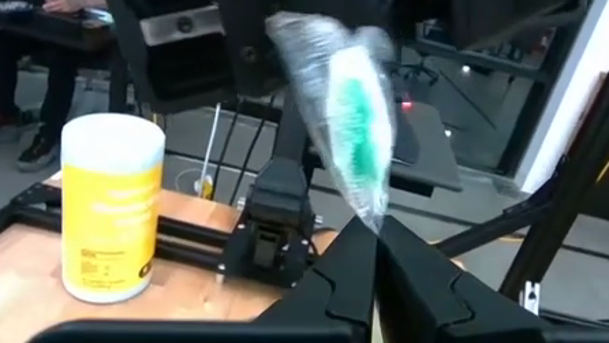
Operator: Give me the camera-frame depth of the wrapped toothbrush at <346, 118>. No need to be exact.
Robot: Around 106 mm.
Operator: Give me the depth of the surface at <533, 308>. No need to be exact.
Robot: Around 578 mm.
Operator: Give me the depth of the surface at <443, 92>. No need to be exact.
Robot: Around 3614 mm.
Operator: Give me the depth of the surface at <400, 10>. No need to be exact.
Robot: Around 180 mm.
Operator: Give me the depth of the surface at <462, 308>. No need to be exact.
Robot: Around 62 mm.
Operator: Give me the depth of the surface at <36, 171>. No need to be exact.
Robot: Around 2356 mm.
